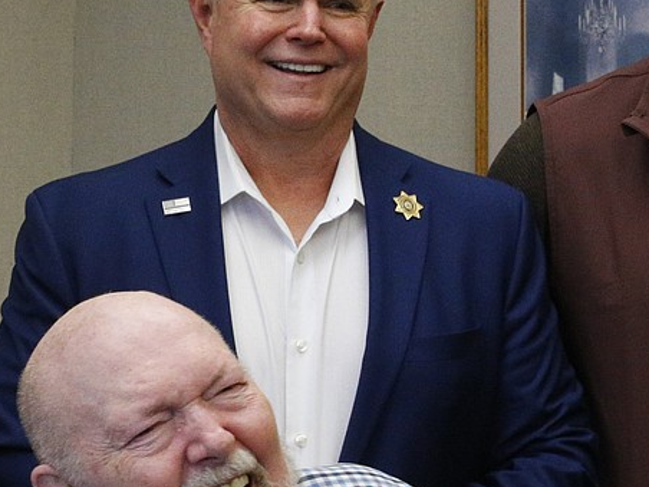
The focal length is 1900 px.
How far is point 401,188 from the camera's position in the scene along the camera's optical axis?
2522mm

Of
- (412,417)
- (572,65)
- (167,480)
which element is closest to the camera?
(167,480)

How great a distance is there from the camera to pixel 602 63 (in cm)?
376

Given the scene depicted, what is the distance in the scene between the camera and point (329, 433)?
7.93 feet

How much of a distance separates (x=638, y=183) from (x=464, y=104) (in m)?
1.47

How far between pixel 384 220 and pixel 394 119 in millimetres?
1540

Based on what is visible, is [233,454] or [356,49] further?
[356,49]

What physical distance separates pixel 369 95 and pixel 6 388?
5.83ft

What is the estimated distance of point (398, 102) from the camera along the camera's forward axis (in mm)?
3995

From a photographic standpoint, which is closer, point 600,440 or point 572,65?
point 600,440

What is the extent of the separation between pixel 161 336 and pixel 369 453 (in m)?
0.45

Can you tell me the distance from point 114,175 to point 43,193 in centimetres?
10

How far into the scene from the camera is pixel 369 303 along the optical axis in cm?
243

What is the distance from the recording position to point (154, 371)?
202cm

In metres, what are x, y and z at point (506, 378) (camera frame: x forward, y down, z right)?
(2.45, 0.17, 0.23)

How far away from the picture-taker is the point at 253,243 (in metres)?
2.47

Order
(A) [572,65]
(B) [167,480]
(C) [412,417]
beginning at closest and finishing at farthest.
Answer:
(B) [167,480]
(C) [412,417]
(A) [572,65]

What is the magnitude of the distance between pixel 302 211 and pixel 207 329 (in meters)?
0.44

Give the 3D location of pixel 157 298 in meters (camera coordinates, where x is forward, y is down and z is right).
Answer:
(2.10, 0.06, -0.18)

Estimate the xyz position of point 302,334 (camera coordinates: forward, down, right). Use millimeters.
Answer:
(2412, 115, -28)

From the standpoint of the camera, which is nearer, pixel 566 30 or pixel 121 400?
pixel 121 400

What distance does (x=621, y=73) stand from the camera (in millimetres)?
2604

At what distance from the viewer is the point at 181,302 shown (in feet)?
7.85
